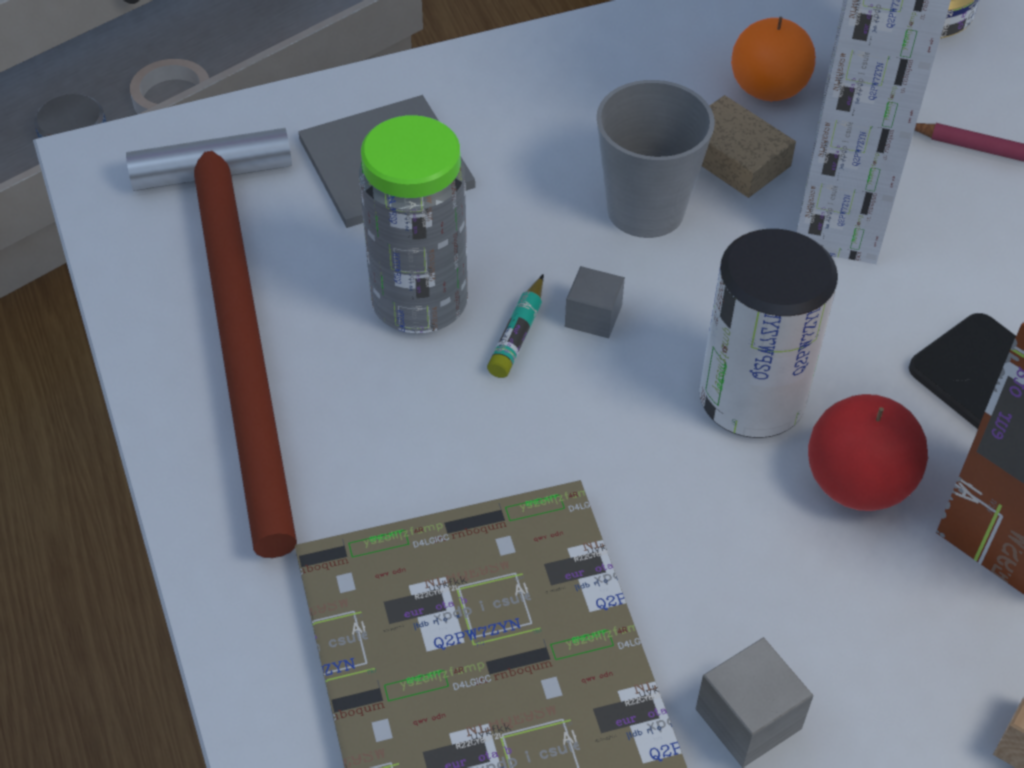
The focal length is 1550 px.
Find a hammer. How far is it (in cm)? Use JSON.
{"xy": [235, 310], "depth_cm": 97.4}
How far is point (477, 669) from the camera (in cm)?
83.4
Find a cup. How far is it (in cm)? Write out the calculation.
Location: (654, 131)
Edge pixels: (619, 228), (668, 81)
Span in the image = √((668 - 619)² + (228 - 81)²) = 155 px
Physical span ≈ 10.2 cm
Distance from the camera = focal length · physical span / span in the image = 1550 · 10.2 / 155 = 102.0 cm
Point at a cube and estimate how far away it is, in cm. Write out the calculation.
Location: (594, 302)
Edge pixels: (586, 332), (601, 272)
Span in the image = √((601 - 586)² + (332 - 272)²) = 62 px
Physical span ≈ 3.9 cm
Distance from the camera = focal length · physical span / span in the image = 1550 · 3.9 / 62 = 97.5 cm
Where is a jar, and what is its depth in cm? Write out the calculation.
Location: (414, 223)
Edge pixels: (364, 226), (465, 222)
Span in the image = √((465 - 364)² + (226 - 222)²) = 101 px
Physical span ≈ 6.0 cm
Distance from the camera = focal length · physical span / span in the image = 1550 · 6.0 / 101 = 92.1 cm
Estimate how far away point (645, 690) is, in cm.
82.7
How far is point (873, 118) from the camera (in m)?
0.942
